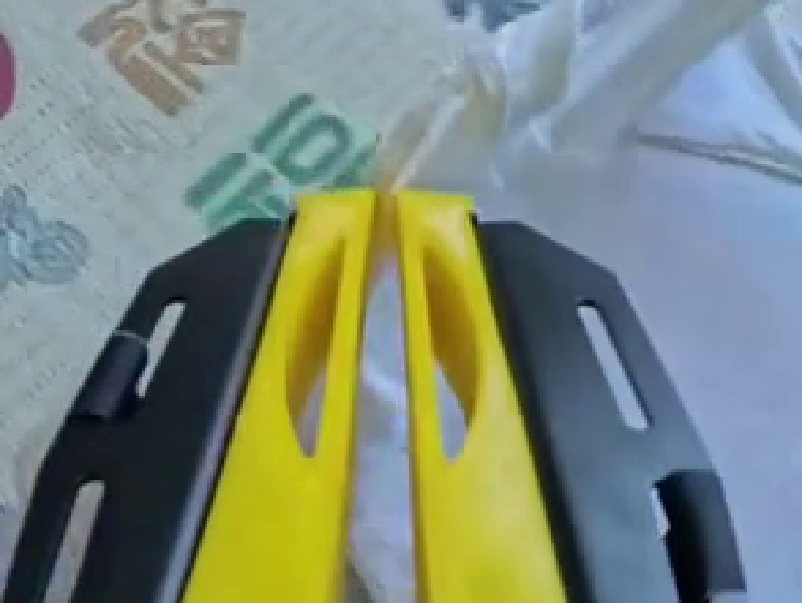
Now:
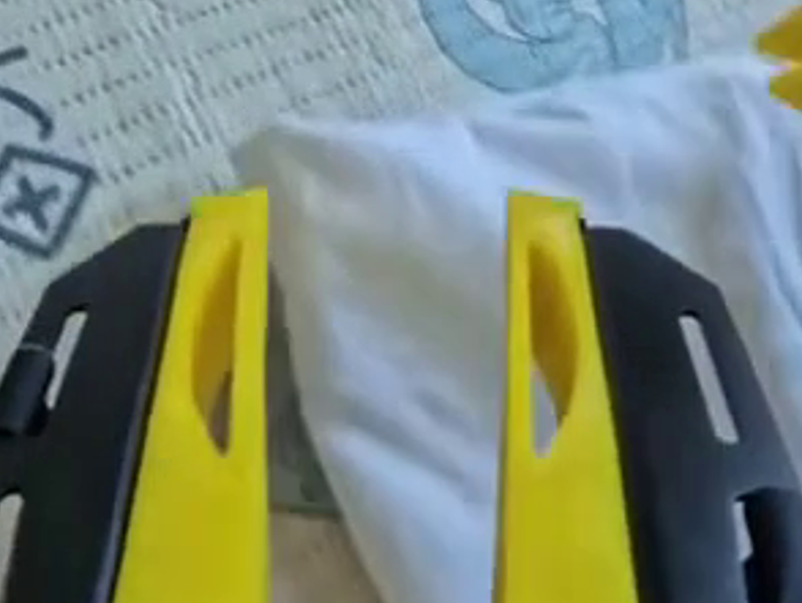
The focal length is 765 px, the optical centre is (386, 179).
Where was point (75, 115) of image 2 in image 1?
hidden
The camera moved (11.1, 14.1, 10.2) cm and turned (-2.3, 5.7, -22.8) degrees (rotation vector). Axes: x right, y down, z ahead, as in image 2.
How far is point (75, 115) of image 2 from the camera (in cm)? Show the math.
Same point in image 1: hidden, so can't triangulate
Depth ≈ 19.8 cm
